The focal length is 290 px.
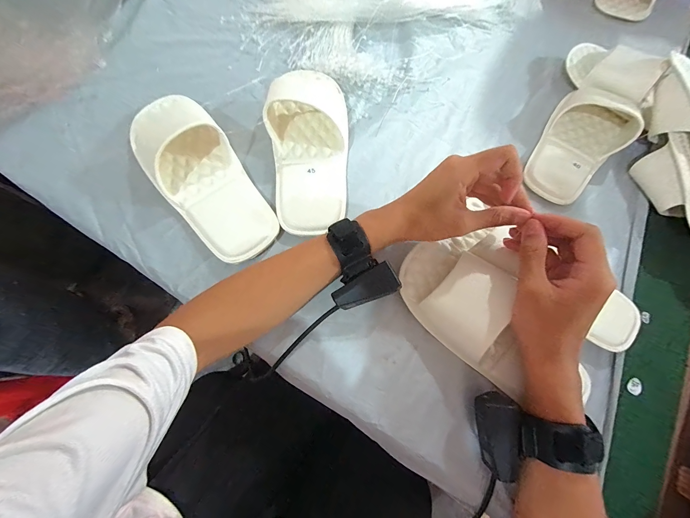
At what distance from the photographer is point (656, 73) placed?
0.395 metres

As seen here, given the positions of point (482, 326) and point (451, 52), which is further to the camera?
point (451, 52)

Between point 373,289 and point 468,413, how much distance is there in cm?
16.2

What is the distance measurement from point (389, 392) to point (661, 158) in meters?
0.460

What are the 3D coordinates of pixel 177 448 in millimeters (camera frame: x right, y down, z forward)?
(-217, 246, 378)

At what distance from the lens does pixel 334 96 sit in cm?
41.2

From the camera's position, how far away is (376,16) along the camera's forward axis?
459mm

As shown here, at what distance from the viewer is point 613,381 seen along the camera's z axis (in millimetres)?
320

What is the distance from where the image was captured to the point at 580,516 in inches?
9.29

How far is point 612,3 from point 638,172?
0.391 meters

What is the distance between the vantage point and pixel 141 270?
34.9 centimetres

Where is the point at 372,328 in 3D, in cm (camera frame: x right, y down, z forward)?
(3.1, 7.7, 32.4)

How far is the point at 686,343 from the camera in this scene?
0.337 meters

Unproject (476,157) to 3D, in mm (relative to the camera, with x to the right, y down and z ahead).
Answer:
(117, -91, 259)

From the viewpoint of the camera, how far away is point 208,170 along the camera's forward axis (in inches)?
14.64

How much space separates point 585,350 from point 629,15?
2.083 feet

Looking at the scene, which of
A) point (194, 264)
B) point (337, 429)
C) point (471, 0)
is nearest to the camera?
point (194, 264)

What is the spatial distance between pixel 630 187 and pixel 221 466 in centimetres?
66.9

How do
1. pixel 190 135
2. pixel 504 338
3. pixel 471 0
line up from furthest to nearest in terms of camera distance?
pixel 471 0 → pixel 190 135 → pixel 504 338

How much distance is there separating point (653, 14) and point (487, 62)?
0.365m

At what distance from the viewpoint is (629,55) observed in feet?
1.348

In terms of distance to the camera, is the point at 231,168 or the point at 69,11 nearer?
the point at 231,168

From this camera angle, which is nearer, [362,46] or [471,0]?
[362,46]
